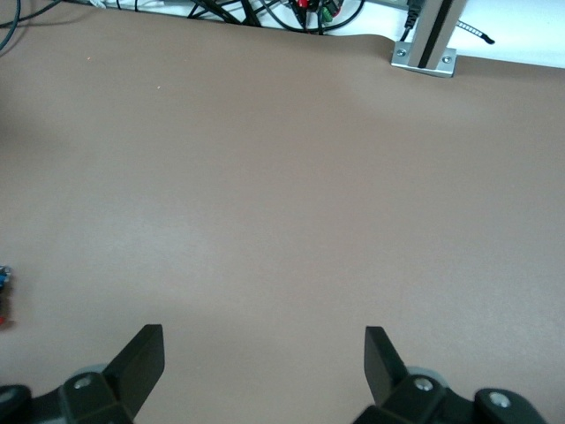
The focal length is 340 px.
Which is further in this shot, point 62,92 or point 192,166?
point 62,92

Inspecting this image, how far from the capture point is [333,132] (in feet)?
1.465

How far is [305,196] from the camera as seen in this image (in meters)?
0.427

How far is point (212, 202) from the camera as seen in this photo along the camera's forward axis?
439 millimetres

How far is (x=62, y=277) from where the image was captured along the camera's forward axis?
434 mm

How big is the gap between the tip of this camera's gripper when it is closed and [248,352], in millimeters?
240

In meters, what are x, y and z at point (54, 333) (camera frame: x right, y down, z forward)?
(-0.283, 0.144, 0.415)

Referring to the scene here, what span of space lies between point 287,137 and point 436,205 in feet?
0.672

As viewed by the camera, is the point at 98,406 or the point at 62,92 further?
the point at 62,92

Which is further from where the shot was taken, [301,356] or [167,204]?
[167,204]

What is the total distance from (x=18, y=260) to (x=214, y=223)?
0.268 metres

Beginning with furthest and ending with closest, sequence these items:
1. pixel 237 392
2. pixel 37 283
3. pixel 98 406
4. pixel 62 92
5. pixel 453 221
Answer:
pixel 62 92
pixel 37 283
pixel 453 221
pixel 237 392
pixel 98 406

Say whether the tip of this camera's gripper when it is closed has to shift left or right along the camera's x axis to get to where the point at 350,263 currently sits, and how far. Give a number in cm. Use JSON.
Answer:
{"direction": "right", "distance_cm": 8.6}

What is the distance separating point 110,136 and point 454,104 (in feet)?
1.544

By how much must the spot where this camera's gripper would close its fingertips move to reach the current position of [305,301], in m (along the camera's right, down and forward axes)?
(0.033, 0.036, 0.228)

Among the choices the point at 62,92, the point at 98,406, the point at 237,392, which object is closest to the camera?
the point at 98,406

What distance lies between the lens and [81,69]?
527mm

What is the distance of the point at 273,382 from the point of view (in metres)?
0.372

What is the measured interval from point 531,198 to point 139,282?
18.91 inches

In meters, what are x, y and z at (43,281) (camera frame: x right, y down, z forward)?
(-0.310, 0.084, 0.435)

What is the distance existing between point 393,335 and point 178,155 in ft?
1.146

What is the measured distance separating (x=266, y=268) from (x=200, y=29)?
0.380 metres

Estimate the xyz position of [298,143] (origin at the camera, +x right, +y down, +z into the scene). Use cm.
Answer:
(1.8, -9.4, 44.8)

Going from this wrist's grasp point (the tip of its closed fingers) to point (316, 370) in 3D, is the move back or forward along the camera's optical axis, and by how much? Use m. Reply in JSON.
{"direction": "forward", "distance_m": 0.207}

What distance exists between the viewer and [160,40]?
524 mm

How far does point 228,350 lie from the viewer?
1.269 feet

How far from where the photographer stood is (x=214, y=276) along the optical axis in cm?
41.2
